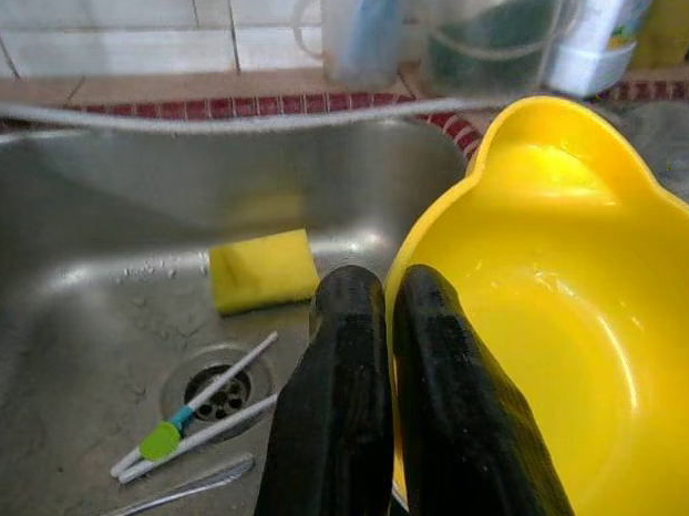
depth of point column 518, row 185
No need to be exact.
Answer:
Roughly 14 centimeters from the viewpoint.
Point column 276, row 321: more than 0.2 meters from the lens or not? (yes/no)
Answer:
Yes
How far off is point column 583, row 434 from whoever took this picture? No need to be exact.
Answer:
Point column 583, row 434 sits about 14 centimeters away.
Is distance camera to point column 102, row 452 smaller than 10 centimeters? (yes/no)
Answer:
No
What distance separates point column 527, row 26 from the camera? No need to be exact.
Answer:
Approximately 31 centimeters.
